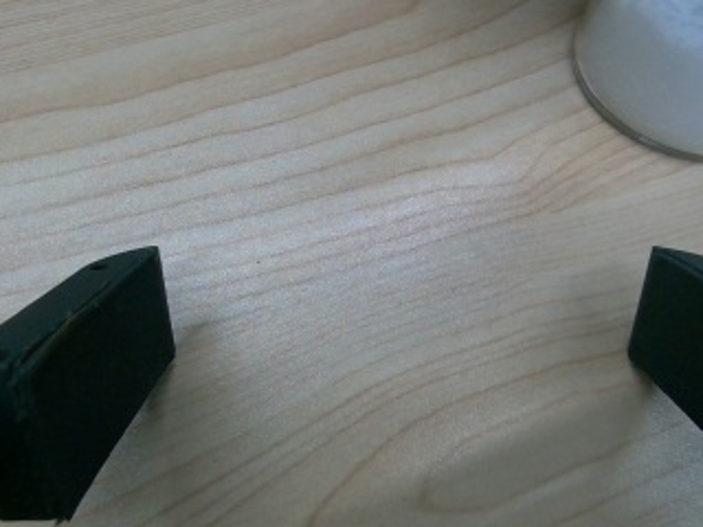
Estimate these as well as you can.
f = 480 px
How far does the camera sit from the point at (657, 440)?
6.7 cm

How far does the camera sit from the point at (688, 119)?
8.2 cm

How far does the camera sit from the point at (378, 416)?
6.9 cm

